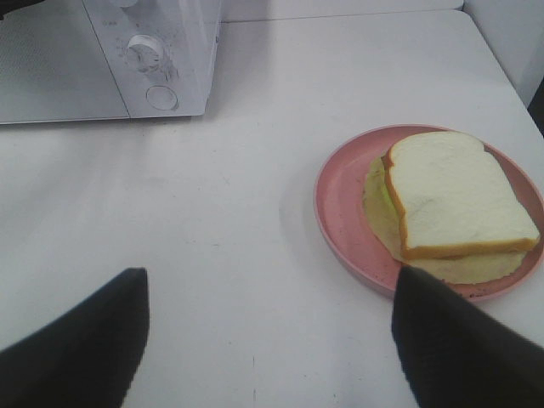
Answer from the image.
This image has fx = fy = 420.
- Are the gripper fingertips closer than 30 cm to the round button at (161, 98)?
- no
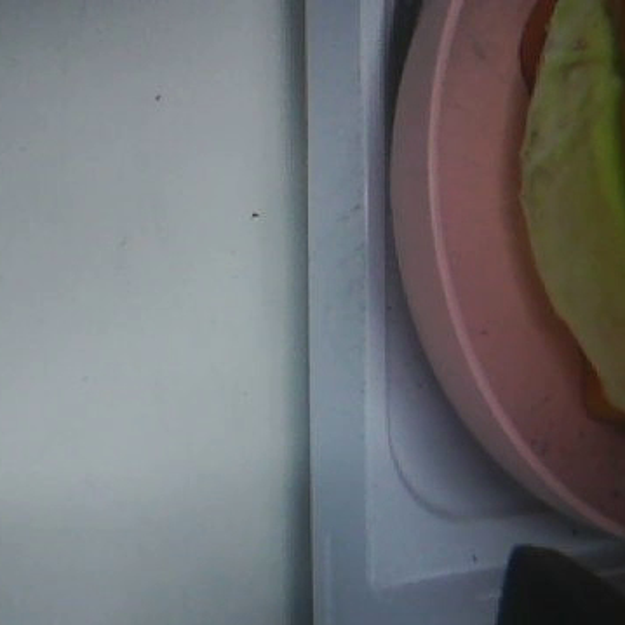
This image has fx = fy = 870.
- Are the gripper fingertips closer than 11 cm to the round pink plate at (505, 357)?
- no
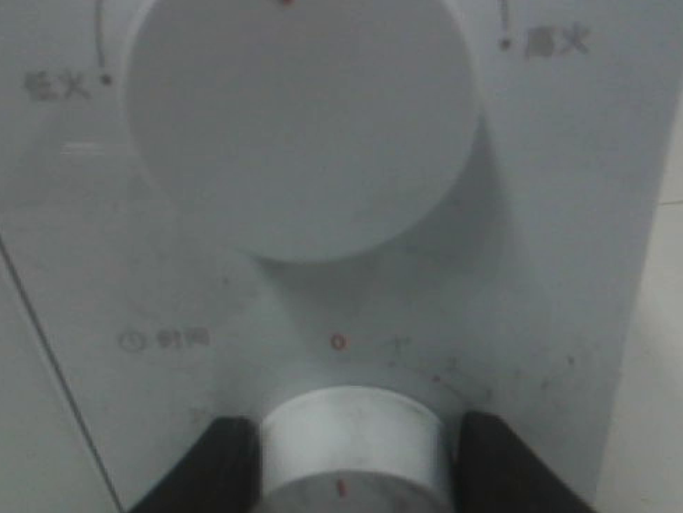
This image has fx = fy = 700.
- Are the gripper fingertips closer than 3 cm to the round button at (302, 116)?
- no
